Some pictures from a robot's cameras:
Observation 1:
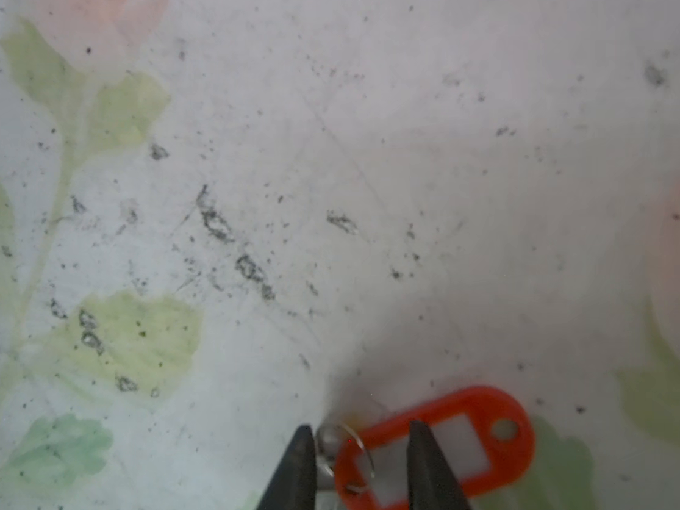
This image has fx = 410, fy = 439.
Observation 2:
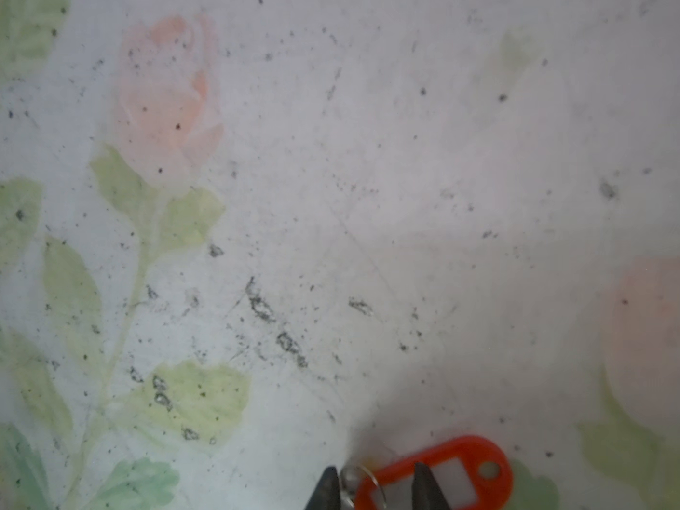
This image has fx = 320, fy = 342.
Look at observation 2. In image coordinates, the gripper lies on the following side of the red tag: left.
